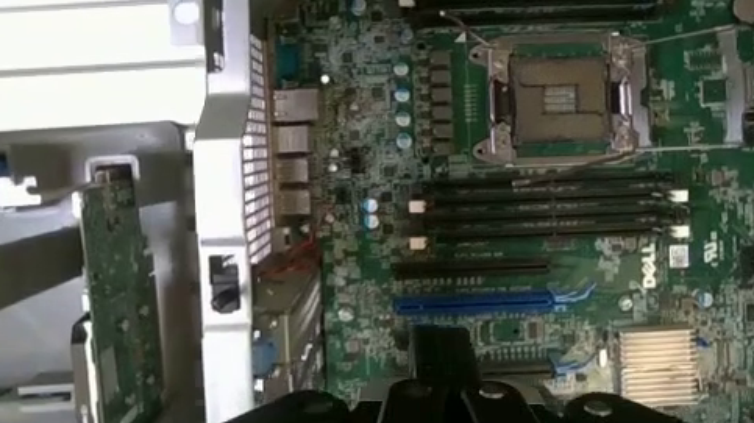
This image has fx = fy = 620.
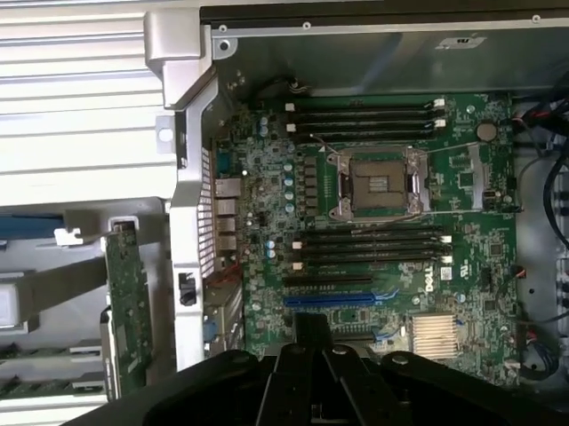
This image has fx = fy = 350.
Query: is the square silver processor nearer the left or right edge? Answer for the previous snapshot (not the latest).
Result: right
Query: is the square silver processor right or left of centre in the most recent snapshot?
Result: right
